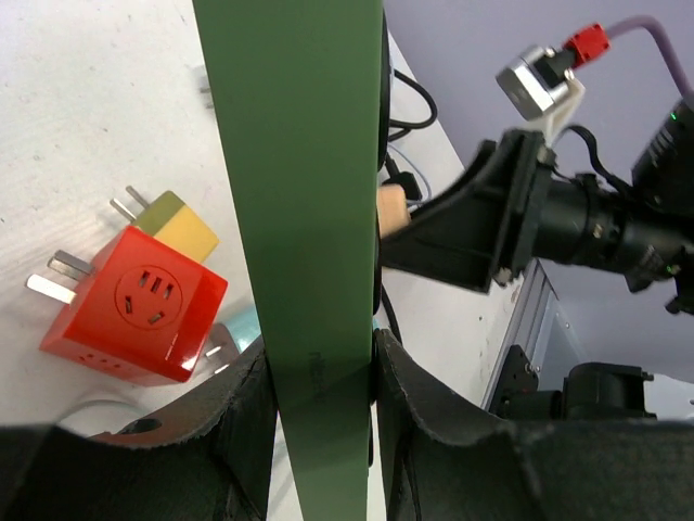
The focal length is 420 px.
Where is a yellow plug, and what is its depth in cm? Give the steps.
Location: (167, 219)
Opposite edges: (131, 196), (215, 246)
Apparent size = sqrt((215 - 131)^2 + (246 - 196)^2) = 98 px
Physical size: about 5.7 cm
Distance from the camera = focal length * physical size / apparent size = 420 * 5.7 / 98 = 24.4 cm
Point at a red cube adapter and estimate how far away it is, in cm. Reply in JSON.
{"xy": [136, 319], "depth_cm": 19.3}
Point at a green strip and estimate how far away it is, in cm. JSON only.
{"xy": [295, 65], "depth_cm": 6.6}
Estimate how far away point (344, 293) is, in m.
0.098
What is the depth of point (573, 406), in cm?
42.0
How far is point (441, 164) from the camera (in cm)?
56.2
